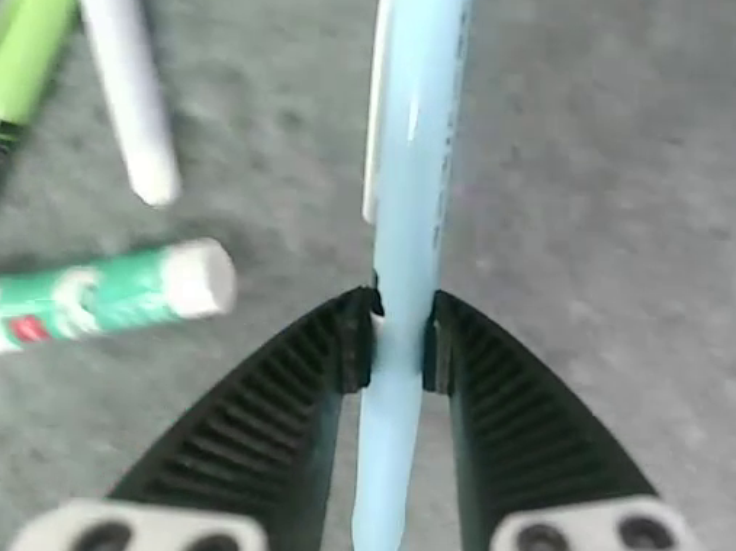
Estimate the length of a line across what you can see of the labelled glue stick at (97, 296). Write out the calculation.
True size ≈ 2.0 cm
Edge pixels: (91, 263), (104, 334)
Apparent size = sqrt((104 - 91)^2 + (334 - 263)^2) = 72 px
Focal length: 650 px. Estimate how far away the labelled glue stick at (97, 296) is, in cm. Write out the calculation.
Distance = focal length * true size / apparent size = 650 * 2.0 / 72 = 18.1 cm
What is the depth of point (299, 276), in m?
0.193
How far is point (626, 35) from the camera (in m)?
0.171
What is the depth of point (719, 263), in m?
0.195
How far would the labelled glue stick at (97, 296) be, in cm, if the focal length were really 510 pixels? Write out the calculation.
Distance = focal length * true size / apparent size = 510 * 2.0 / 72 = 14.2 cm
